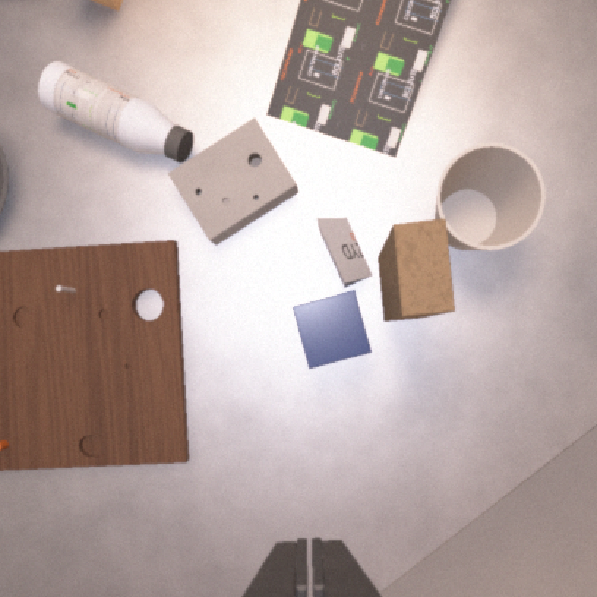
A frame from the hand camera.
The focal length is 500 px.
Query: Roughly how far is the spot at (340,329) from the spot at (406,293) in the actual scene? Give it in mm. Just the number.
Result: 100
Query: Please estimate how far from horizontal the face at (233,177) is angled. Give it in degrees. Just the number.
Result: 0
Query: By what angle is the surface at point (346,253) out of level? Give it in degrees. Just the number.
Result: 59
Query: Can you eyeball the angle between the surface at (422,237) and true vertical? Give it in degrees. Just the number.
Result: 90
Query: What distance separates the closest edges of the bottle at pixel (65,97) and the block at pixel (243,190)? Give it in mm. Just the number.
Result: 5
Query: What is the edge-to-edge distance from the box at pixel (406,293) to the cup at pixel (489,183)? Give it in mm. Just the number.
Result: 16
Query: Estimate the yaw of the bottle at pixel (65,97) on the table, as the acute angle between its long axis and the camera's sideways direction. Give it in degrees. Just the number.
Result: 26
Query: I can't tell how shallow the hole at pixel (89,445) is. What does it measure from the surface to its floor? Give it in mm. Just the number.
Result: 6
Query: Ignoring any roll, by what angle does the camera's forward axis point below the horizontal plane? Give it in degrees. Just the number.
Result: 84
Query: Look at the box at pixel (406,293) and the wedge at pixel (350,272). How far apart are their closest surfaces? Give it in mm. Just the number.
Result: 5
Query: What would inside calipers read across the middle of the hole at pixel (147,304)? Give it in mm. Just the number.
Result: 30
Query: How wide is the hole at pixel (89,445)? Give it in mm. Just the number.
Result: 21
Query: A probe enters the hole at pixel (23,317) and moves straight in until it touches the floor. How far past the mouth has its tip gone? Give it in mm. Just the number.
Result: 4
